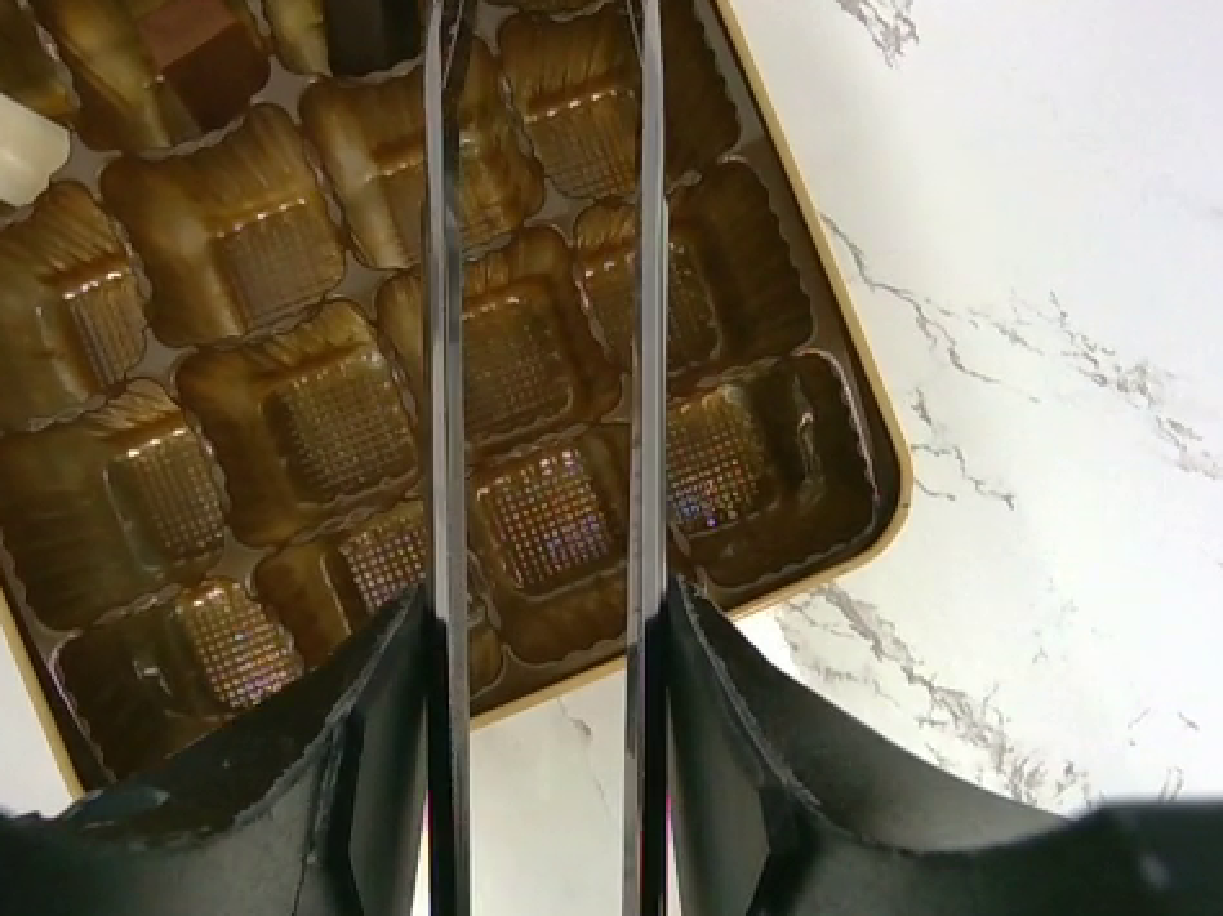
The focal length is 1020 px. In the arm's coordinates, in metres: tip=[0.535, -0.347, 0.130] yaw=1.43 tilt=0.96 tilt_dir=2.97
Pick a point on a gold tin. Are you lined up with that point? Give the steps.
Gold tin: pixel (161, 362)
Going straight down, the gripper lands at: (530, 591)
Gap right in the picture ≈ -0.074 m
Gap up in the picture ≈ 0.047 m
Picture right, in the arm's axes = (cos(yaw), sin(yaw)) = (cos(1.43), sin(1.43)) = (0.140, 0.990)
Picture up, in the arm's axes = (-sin(yaw), cos(yaw)) = (-0.990, 0.140)
Move = gap right * picture right + gap up * picture up = -0.074 * (0.140, 0.990) + 0.047 * (-0.990, 0.140) = (-0.057, -0.067) m
New position = tip + move = (0.535, -0.347) + (-0.057, -0.067) = (0.478, -0.414) m
Distance to move = sqrt((-0.057)^2 + (-0.067)^2) = 0.088 m
Lined up (within 0.02 m)? 0.088 >= 0.02, so no
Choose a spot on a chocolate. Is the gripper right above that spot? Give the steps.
Chocolate: pixel (212, 65)
Going straight down, the gripper lands at: (530, 591)
Gap right in the picture ≈ -0.067 m
Gap up in the picture ≈ 0.112 m
Picture right, in the arm's axes = (cos(yaw), sin(yaw)) = (cos(1.43), sin(1.43)) = (0.140, 0.990)
Picture up, in the arm's axes = (-sin(yaw), cos(yaw)) = (-0.990, 0.140)
Move = gap right * picture right + gap up * picture up = -0.067 * (0.140, 0.990) + 0.112 * (-0.990, 0.140) = (-0.120, -0.051) m
New position = tip + move = (0.535, -0.347) + (-0.120, -0.051) = (0.415, -0.398) m
Distance to move = sqrt((-0.120)^2 + (-0.051)^2) = 0.130 m
Lined up (within 0.02 m)? 0.130 >= 0.02, so no
